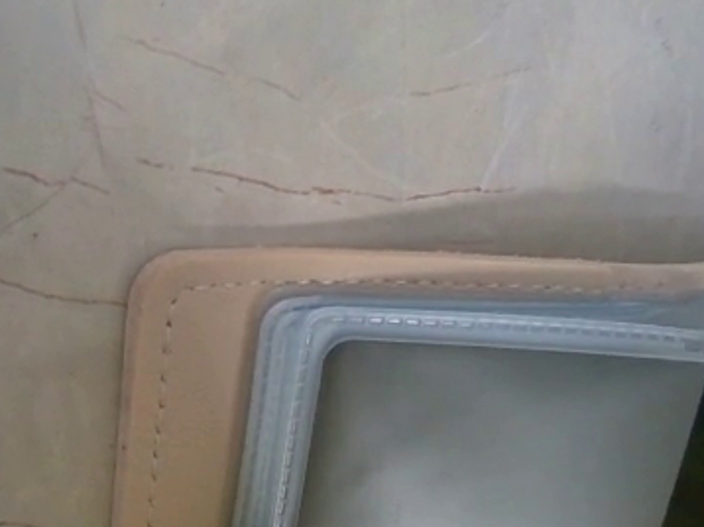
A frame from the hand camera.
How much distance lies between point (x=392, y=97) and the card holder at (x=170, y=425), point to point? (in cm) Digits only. 4.2
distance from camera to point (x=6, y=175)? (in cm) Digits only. 6.3
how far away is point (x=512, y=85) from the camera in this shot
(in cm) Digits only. 9.6
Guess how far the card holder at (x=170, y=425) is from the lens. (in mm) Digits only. 78
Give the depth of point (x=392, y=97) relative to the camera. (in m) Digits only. 0.086
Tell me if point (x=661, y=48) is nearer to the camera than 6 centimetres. No.
